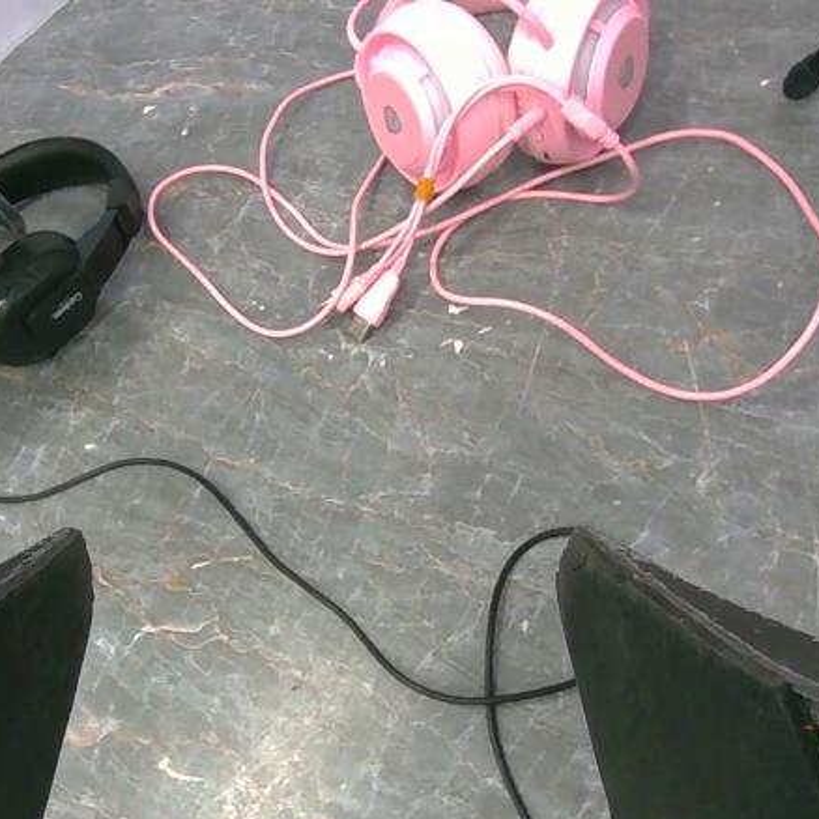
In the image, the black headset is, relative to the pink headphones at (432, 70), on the left.
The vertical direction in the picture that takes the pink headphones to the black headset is down.
